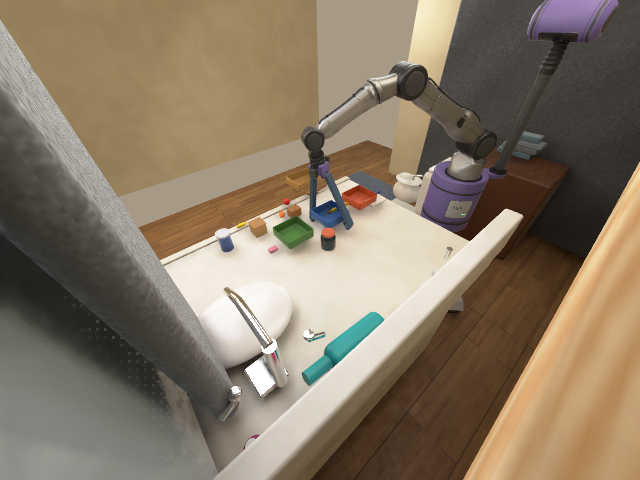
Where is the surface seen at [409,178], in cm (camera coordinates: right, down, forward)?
(87.3, -60.0, 242.7)

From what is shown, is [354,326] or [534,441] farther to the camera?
[354,326]

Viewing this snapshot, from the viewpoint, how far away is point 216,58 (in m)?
3.22

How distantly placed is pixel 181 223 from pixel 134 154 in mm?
1245

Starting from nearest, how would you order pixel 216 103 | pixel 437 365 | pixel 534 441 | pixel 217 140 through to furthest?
1. pixel 534 441
2. pixel 437 365
3. pixel 216 103
4. pixel 217 140

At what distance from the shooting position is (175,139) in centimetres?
338.3

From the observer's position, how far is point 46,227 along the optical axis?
21.5cm

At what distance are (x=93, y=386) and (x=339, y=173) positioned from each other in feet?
11.73

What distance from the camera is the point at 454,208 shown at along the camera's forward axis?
56.66 inches

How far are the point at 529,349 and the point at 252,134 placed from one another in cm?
424.0

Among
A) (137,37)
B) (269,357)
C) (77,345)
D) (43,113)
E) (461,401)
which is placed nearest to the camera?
(43,113)

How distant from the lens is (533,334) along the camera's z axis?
1783 millimetres

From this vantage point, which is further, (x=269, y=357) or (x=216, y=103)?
(x=216, y=103)

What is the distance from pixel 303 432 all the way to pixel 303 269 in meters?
0.64

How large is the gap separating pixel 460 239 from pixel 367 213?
0.47 meters

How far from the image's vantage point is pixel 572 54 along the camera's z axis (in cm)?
174.7

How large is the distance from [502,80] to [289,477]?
2904mm

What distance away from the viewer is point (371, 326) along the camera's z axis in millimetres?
784

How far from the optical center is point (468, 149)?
1.26 m

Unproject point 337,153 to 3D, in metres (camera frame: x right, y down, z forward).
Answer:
(0.293, -1.448, 4.167)

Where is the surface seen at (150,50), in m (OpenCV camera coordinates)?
(-1.901, -2.125, 2.791)

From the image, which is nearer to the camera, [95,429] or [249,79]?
[95,429]

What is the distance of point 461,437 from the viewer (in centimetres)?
136.2
